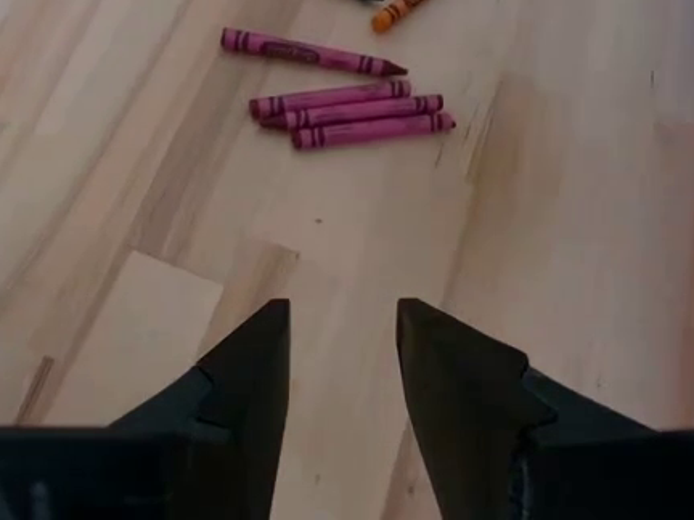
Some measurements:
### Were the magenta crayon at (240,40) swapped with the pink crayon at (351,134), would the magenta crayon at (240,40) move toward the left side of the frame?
no

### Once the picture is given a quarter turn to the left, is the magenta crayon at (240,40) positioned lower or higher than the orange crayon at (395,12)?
lower

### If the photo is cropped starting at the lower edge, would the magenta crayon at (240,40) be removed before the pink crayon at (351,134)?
no

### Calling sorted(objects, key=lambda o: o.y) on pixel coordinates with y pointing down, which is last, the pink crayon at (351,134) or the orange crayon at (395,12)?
the pink crayon

